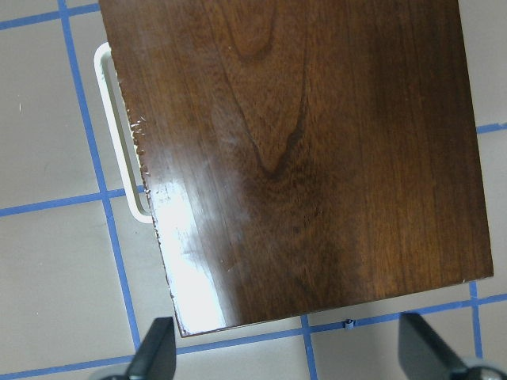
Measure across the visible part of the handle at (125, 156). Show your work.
True span ≈ 16.3 cm
Opposite edges: (99, 47), (142, 223)
Apparent span = √((142 - 99)² + (223 - 47)²) = 181 px
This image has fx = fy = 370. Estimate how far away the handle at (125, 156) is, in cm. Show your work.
Distance from the camera = focal length · true span / apparent span = 370 · 16.3 / 181 = 33.3 cm
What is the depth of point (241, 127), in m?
0.280
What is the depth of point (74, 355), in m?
0.527
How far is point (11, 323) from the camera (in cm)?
52.3
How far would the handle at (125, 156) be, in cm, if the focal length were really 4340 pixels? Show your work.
Distance from the camera = focal length · true span / apparent span = 4340 · 16.3 / 181 = 390.8 cm
